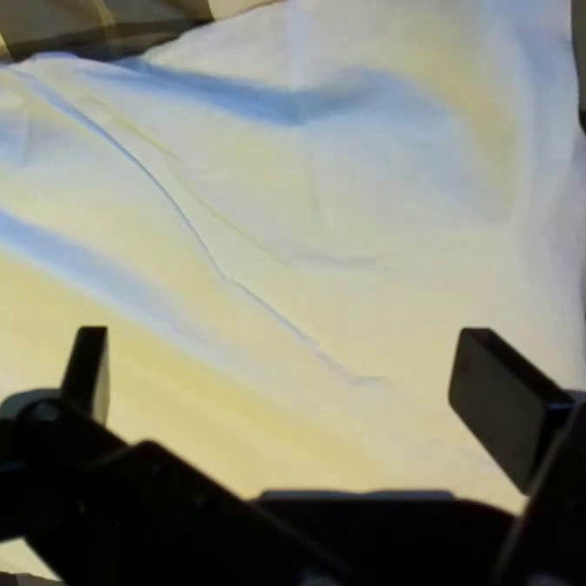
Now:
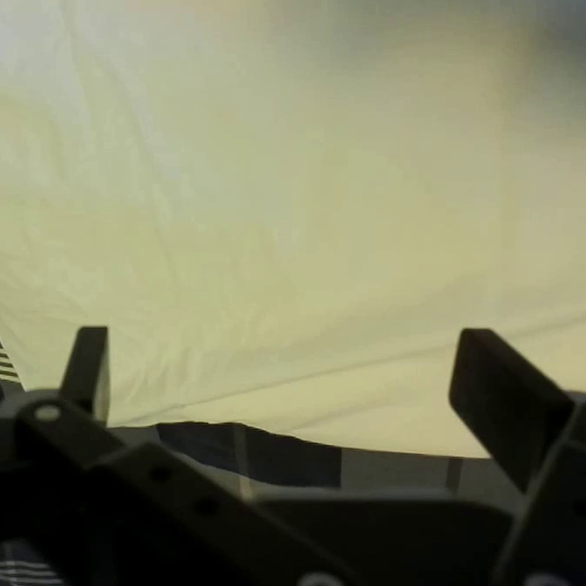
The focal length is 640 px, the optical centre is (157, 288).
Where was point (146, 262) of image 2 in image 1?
hidden
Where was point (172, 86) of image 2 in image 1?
[190, 369]
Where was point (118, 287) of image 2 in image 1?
hidden
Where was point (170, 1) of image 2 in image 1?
[190, 321]
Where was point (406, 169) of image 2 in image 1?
[352, 421]
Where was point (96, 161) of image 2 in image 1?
[131, 414]
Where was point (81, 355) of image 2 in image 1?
on the gripper
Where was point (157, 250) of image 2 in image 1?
hidden
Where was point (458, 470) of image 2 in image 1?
out of view
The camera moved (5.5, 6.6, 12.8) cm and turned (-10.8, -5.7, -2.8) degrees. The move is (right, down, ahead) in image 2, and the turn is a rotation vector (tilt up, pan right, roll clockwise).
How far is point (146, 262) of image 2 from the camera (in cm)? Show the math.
Match in image 1: hidden, so can't triangulate
Estimated depth: about 36.8 cm
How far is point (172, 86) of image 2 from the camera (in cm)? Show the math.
Match in image 1: (190, 369)
Lens distortion: small
Without the rotation = (190, 369) rotated by (10.8, 5.7, 2.8) degrees = (253, 251)
Shift in y = 251 - 86 = 165 px
Pixels from centre = 251 - 288 = -37 px
Depth = (focal length * move down - pixels from centre * move ahead) / shift = (640 * 6.6 - (-37) * 12.8) / 165 = (4224 - (-473.6)) / 165 = 4697.6 / 165 = 28.5 cm
